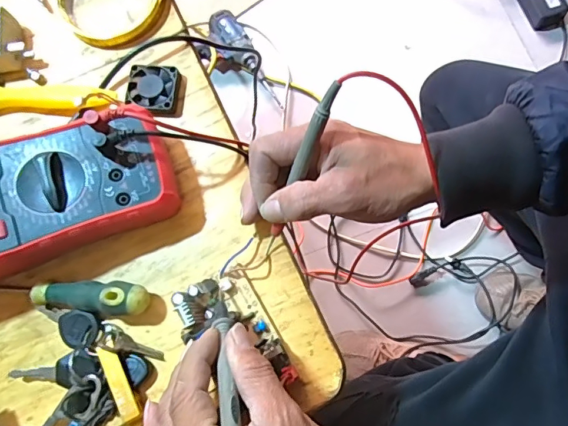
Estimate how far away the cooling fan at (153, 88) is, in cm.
38.8
